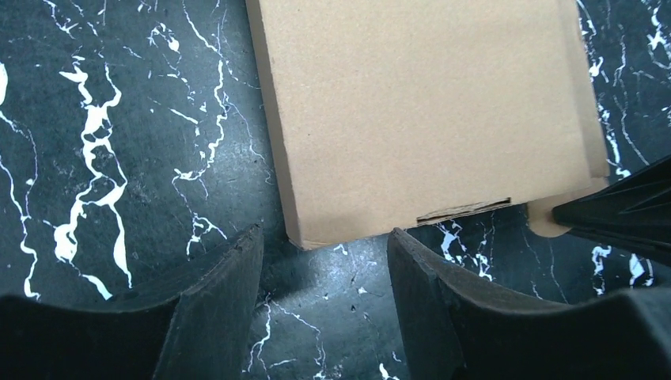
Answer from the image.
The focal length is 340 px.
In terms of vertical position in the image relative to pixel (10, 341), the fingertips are further up.
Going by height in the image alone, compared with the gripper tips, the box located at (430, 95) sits higher.
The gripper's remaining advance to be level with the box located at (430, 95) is 74 mm.
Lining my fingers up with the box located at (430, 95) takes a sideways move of 56 mm right.
